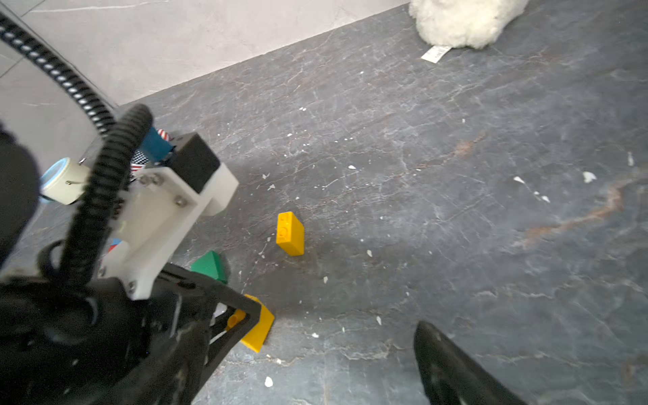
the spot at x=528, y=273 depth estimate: 7.1 in
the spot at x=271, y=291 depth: 9.6 in
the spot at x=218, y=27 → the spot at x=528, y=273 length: 25.4 in
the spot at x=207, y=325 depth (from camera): 4.8 in
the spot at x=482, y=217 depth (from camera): 8.3 in
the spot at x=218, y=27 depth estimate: 19.7 in
